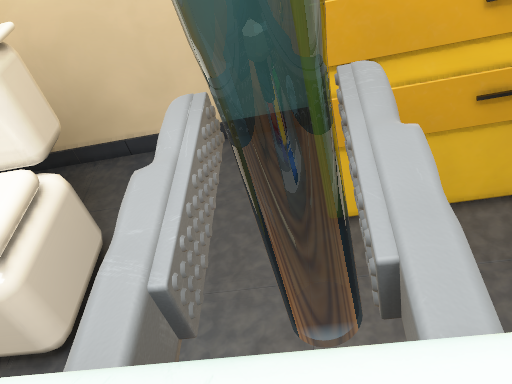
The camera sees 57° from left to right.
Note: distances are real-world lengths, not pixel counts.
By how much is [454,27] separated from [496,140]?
0.382m

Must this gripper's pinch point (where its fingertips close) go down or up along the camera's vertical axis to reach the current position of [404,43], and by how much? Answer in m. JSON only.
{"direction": "up", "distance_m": 0.313}

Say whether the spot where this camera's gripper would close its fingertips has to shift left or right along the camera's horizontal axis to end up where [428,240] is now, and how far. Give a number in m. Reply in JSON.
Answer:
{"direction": "right", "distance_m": 0.019}

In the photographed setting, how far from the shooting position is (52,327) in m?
1.298

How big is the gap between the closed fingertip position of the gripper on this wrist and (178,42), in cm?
169.4

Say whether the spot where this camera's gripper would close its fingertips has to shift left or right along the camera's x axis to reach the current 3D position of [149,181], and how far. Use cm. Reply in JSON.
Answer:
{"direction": "left", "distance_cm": 2.7}

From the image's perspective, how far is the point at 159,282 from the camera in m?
0.074

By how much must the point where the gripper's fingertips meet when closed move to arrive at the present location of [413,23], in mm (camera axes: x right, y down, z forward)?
(350, -348, 923)

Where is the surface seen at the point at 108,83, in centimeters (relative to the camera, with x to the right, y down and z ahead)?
(-58.2, -42.8, 184.2)

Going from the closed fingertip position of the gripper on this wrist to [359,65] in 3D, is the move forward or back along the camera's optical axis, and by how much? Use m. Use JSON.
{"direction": "back", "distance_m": 0.023}

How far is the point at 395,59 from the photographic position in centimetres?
112.7

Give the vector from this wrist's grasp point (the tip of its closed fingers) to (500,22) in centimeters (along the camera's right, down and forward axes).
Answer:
(54.2, -34.7, 91.5)

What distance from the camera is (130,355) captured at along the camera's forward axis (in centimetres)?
6.6

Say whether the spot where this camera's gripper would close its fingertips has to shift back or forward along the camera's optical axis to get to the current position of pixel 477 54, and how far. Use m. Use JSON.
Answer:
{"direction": "forward", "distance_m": 0.981}

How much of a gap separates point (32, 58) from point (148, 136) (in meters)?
0.524

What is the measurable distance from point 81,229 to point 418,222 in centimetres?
154.3

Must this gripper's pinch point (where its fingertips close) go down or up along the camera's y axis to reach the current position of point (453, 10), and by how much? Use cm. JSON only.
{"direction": "up", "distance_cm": 36.8}

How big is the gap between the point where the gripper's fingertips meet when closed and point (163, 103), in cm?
183.6

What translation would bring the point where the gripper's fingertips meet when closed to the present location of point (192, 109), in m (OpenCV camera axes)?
(-0.021, 0.013, -0.019)

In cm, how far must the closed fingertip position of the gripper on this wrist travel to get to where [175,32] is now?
168.0
